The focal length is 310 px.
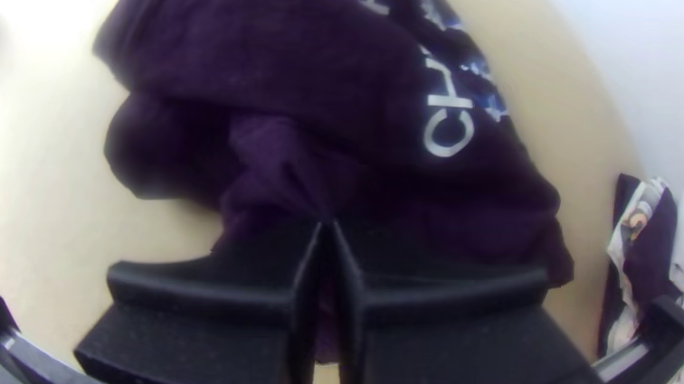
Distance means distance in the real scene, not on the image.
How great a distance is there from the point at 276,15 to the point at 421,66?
0.072 m

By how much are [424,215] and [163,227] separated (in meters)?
0.149

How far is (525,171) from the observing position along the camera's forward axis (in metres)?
0.166

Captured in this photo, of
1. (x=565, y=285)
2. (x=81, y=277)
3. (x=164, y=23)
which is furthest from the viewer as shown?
(x=565, y=285)

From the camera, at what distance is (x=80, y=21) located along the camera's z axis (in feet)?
0.491

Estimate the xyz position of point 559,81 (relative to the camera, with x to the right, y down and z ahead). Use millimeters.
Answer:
(269, -121, 294)

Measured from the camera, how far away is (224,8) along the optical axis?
4.59 inches

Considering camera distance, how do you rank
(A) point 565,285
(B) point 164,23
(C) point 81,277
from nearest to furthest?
(B) point 164,23 < (C) point 81,277 < (A) point 565,285

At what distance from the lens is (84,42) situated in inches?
5.97

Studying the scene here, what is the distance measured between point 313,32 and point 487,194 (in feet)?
0.418

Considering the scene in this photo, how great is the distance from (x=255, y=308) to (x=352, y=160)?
99 millimetres

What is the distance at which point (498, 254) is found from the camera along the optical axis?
164 millimetres

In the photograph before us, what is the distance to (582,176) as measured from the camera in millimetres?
284

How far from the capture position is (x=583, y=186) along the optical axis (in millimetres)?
283

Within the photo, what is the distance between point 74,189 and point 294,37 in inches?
6.70

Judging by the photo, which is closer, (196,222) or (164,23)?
(164,23)

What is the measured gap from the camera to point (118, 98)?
16.0cm

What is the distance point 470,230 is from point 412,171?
2.13 inches

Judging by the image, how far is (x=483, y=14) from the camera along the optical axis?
266 millimetres

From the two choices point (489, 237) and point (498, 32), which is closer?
point (489, 237)

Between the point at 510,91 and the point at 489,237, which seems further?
the point at 510,91

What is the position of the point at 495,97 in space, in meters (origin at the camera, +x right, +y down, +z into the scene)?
(0.105, -0.060, 0.185)

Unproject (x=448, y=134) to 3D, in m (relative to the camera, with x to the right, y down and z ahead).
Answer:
(0.052, -0.027, 0.144)
